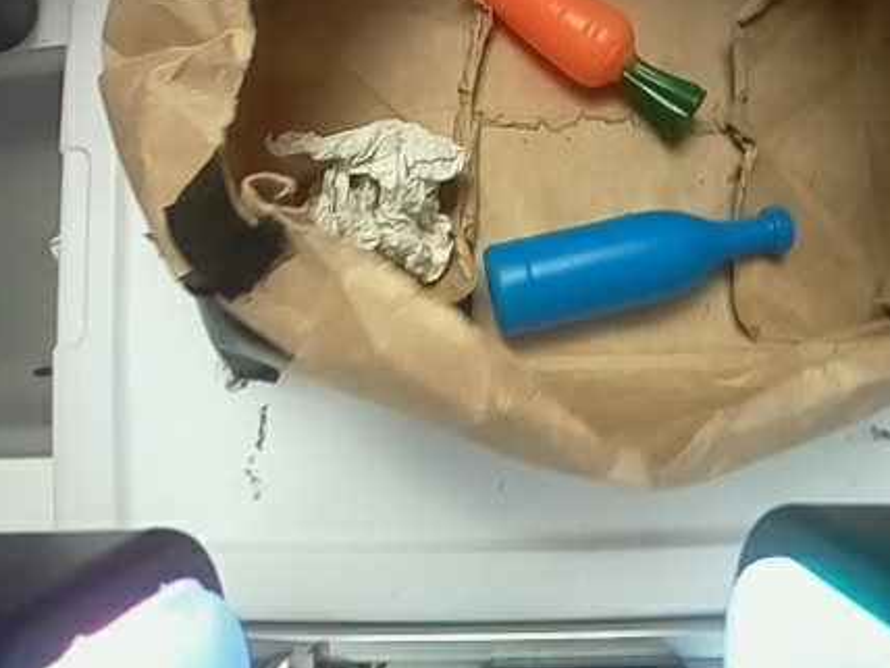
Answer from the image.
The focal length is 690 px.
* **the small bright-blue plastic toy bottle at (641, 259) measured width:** 3.2 cm
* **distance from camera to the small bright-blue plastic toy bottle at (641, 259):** 23.8 cm
